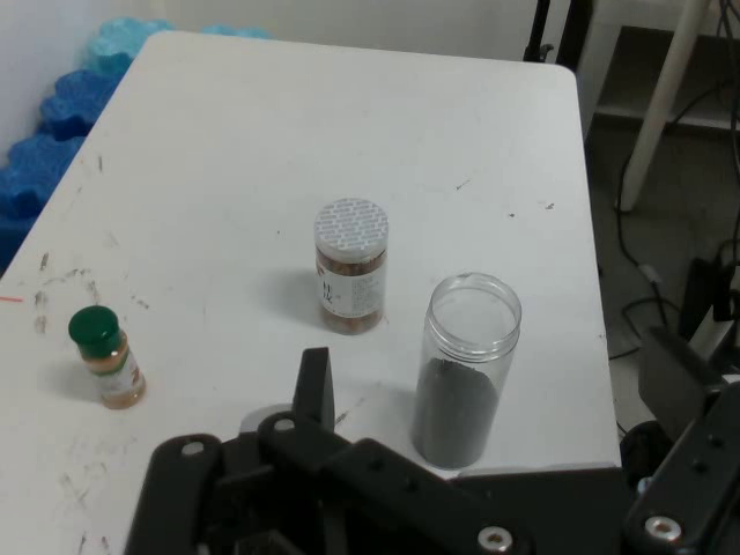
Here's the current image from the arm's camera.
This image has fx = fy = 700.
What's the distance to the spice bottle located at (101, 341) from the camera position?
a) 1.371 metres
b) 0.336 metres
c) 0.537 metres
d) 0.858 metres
c
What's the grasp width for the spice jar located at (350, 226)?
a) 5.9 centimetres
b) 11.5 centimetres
a
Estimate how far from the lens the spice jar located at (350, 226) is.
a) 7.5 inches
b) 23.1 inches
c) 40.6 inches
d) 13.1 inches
b
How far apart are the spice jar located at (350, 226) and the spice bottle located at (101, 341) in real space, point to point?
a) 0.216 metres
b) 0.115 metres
a
